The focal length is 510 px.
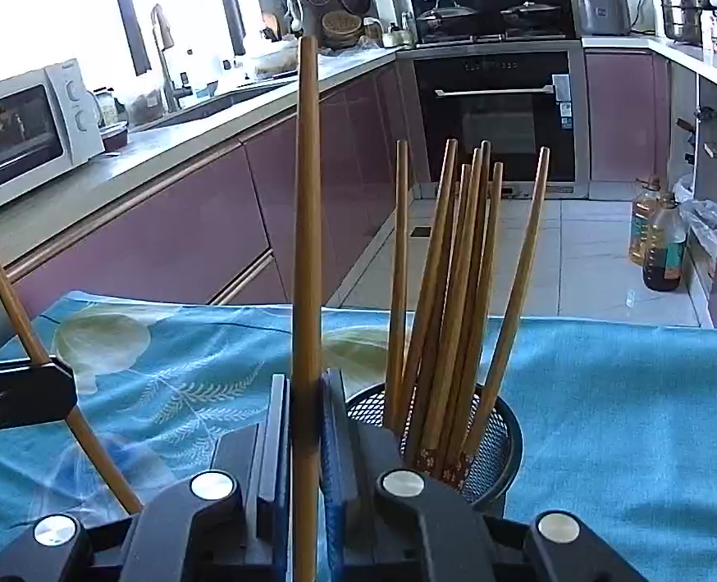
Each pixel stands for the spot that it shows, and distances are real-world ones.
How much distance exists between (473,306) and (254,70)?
2087 millimetres

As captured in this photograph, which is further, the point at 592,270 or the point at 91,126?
the point at 592,270

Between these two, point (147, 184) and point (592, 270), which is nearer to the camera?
point (147, 184)

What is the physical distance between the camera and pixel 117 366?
44.8 cm

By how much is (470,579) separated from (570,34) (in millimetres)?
2556

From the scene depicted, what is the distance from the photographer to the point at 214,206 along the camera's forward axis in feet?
3.668

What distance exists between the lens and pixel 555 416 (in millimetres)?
318

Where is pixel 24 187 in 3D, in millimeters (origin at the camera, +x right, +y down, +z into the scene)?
(-668, -205, 836)

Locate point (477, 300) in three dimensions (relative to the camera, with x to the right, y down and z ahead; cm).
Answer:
(5.5, 0.5, 22.9)

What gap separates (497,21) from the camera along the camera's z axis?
86.09 inches

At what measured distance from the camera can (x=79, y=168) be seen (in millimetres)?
996

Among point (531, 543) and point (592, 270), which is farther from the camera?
point (592, 270)

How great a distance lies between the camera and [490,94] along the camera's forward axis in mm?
2202

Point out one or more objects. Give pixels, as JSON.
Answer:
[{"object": "black mesh holder", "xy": [495, 445]}]

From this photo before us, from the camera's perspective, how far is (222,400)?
0.394m

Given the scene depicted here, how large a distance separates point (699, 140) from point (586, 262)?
66.7 cm

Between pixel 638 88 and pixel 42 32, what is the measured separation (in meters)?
2.406

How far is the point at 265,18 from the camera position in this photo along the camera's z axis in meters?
2.114
